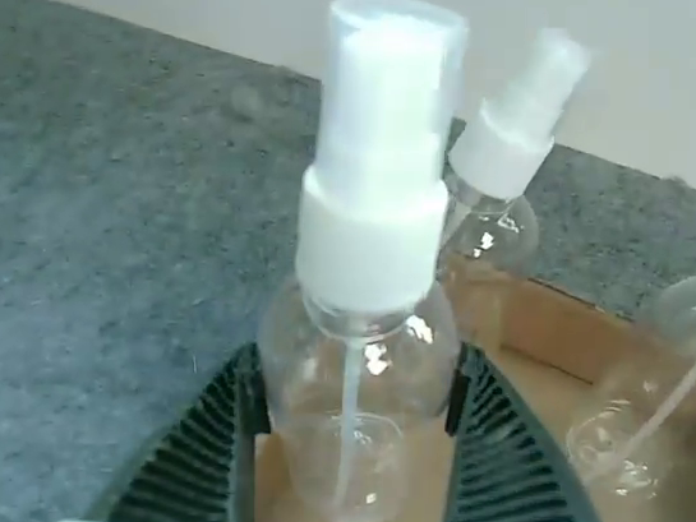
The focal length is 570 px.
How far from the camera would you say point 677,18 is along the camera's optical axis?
25.7 cm

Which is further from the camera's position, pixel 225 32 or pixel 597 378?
pixel 225 32

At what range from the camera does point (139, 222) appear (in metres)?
0.288

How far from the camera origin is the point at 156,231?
0.934ft

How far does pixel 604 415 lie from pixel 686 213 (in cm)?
14.9

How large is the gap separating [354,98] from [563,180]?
10.64 inches

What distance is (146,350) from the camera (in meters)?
0.243

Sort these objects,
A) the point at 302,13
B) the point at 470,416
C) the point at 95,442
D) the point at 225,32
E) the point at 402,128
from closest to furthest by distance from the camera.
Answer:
the point at 402,128
the point at 470,416
the point at 95,442
the point at 302,13
the point at 225,32

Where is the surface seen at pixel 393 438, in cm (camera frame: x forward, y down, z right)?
(12.1, 3.7, 1.0)

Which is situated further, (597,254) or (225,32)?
(225,32)

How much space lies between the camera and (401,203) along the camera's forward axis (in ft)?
0.262

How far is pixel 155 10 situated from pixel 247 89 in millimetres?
92

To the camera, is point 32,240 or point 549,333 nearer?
point 549,333

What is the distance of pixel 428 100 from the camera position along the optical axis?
0.232 feet

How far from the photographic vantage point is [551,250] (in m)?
0.281

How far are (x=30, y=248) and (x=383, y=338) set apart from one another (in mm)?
234

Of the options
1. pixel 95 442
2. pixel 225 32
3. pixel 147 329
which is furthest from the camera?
pixel 225 32

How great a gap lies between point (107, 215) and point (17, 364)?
0.084 m

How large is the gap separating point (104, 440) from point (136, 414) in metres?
0.014

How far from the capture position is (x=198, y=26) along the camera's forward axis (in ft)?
1.250

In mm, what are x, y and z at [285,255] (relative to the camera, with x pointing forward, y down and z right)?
(276, -2, -30)

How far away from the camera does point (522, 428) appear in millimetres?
96

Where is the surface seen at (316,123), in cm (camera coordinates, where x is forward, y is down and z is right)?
(34.1, -8.2, -1.9)
